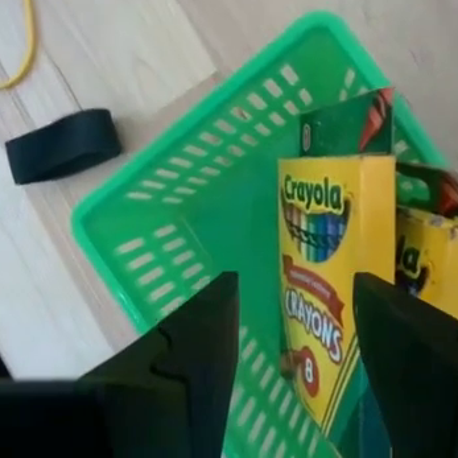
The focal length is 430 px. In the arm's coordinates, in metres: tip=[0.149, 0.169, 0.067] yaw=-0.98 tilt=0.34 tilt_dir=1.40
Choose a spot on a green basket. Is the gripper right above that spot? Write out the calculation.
Green basket: at (176, 225)
Spot straight below the gripper: (317, 263)
Offset right in the picture ≈ -0.068 m
Offset up in the picture ≈ 0.005 m
Picture right, in the arm's axes = (cos(yaw), sin(yaw)) = (cos(-0.98), sin(-0.98)) = (0.557, -0.830)
Picture up, in the arm's axes = (-sin(yaw), cos(yaw)) = (0.830, 0.557)
Move = offset right × picture right + offset up × picture up = -0.068 × (0.557, -0.830) + 0.005 × (0.830, 0.557) = (-0.034, 0.059) m
New position = tip + move = (0.149, 0.169) + (-0.034, 0.059) = (0.115, 0.228) m
Distance to move = √((-0.034)² + 0.059²) = 0.068 m
Lined up (within 0.02 m)? 0.068 ≥ 0.02, so no
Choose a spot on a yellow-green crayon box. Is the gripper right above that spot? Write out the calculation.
Yellow-green crayon box: at (337, 189)
Spot straight below the gripper: (317, 263)
Offset right in the picture ≈ 0.006 m
Offset up in the picture ≈ 0.025 m
Picture right, in the arm's axes = (cos(yaw), sin(yaw)) = (cos(-0.98), sin(-0.98)) = (0.557, -0.830)
Picture up, in the arm's axes = (-sin(yaw), cos(yaw)) = (0.830, 0.557)
Move = offset right × picture right + offset up × picture up = 0.006 × (0.557, -0.830) + 0.025 × (0.830, 0.557) = (0.024, 0.009) m
New position = tip + move = (0.149, 0.169) + (0.024, 0.009) = (0.173, 0.178) m
Distance to move = √(0.024² + 0.009²) = 0.026 m
Lined up (within 0.02 m)? 0.026 ≥ 0.02, so no
